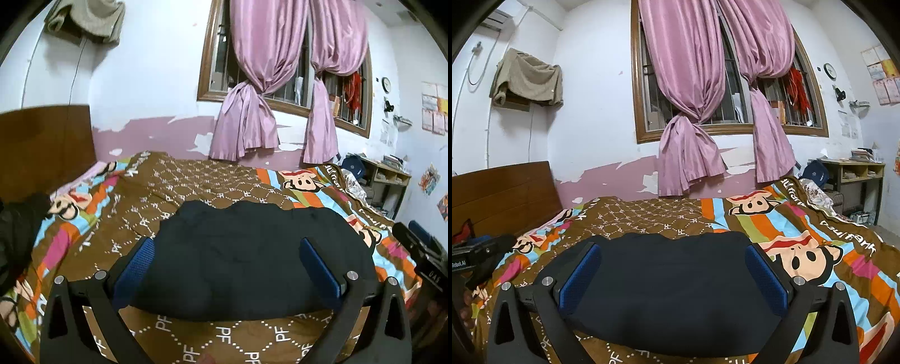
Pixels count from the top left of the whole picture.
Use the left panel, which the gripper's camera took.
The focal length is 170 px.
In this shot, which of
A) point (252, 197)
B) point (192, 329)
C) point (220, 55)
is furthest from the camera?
point (220, 55)

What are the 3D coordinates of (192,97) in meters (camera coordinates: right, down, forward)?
(-0.230, -0.643, 1.078)

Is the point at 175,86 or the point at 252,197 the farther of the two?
the point at 175,86

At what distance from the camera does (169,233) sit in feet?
1.054

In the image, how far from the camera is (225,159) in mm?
1222

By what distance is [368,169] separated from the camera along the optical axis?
1118 millimetres

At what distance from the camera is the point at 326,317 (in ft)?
0.745

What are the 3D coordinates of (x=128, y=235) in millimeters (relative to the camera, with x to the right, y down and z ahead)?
(-259, 124, 398)

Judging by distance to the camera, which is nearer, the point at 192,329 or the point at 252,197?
the point at 192,329

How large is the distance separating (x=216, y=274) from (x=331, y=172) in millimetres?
1260

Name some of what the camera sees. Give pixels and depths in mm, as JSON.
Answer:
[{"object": "dark navy garment", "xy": [247, 258], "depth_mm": 278}, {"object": "patterned bedspread", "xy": [213, 179], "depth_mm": 933}]

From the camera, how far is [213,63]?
102.7cm

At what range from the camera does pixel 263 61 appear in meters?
0.959

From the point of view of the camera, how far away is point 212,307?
217mm

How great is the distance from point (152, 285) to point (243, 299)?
148 mm

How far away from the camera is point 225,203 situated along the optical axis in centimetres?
63.1

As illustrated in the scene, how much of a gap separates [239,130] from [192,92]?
17.38 inches

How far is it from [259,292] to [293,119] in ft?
4.302
